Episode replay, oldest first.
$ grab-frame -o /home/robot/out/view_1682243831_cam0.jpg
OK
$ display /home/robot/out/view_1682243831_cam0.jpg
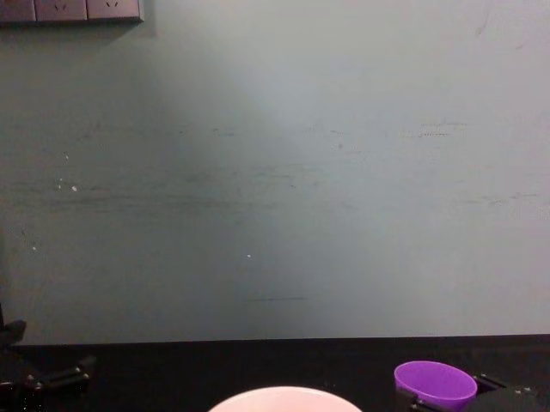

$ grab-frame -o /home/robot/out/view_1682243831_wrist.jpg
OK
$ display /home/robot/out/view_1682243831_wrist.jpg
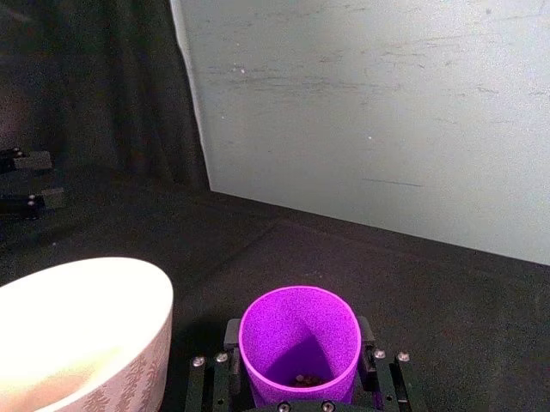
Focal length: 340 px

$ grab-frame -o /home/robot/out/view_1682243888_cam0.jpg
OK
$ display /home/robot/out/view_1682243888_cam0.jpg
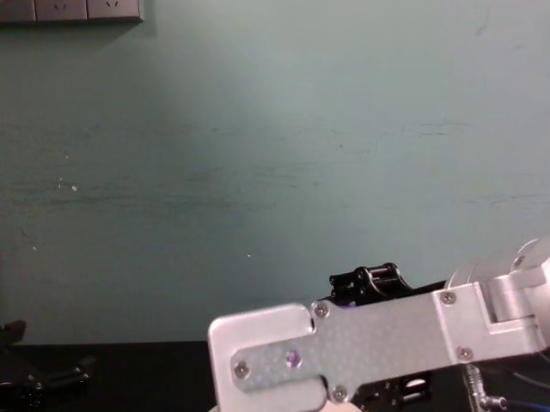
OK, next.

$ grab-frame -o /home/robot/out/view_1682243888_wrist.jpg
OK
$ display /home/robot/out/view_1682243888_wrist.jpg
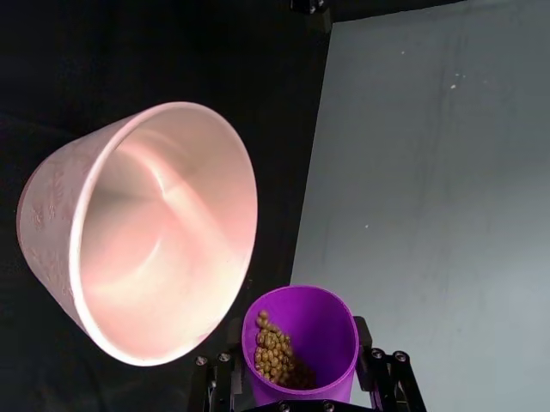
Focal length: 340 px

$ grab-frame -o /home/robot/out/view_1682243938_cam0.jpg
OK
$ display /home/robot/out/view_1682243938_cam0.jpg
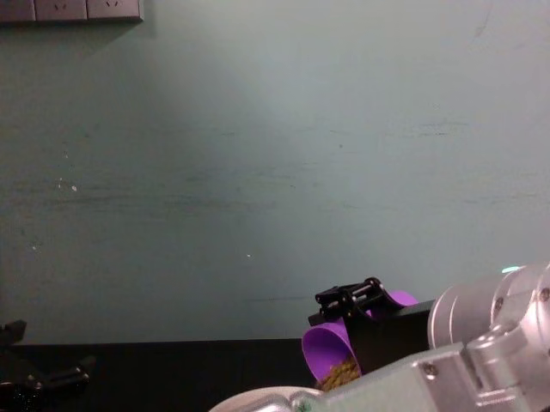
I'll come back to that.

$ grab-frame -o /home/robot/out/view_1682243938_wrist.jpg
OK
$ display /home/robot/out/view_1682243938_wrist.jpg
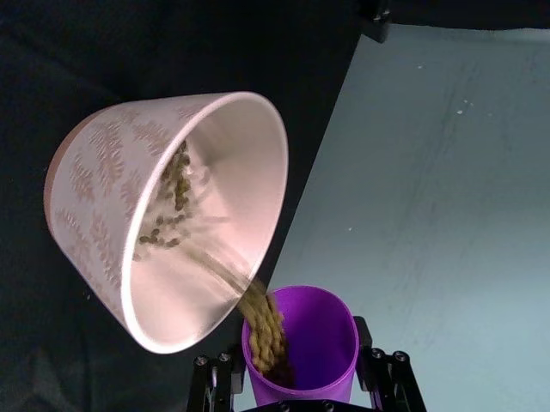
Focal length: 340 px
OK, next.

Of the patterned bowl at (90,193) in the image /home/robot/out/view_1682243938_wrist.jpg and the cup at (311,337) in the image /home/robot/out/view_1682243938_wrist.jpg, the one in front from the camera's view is the patterned bowl.
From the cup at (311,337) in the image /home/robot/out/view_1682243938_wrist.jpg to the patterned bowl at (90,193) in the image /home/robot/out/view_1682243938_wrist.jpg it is 119 millimeters.
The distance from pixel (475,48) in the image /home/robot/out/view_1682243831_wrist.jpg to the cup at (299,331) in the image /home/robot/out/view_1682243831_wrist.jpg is 573 millimeters.
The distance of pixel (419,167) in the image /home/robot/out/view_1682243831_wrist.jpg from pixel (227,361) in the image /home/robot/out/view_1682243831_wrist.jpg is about 613 millimeters.
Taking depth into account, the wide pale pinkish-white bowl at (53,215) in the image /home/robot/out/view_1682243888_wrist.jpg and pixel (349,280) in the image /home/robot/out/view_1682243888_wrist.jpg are 692 millimeters apart.
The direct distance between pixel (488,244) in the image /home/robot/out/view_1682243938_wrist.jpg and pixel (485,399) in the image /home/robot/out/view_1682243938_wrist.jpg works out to 293 millimeters.
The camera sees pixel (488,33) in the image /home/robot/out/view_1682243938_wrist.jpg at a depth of 738 millimeters.
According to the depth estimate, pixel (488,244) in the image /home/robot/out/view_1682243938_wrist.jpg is 675 millimeters from the camera.
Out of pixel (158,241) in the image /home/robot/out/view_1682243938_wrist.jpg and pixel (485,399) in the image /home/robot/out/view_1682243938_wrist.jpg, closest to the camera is pixel (158,241) in the image /home/robot/out/view_1682243938_wrist.jpg.
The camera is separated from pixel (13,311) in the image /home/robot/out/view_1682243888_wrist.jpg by 178 millimeters.
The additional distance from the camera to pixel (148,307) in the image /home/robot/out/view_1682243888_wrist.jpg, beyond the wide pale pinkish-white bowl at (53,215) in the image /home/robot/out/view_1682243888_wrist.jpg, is 70 millimeters.
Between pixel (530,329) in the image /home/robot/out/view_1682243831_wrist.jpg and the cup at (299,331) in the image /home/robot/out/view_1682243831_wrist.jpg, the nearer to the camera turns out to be the cup at (299,331) in the image /home/robot/out/view_1682243831_wrist.jpg.
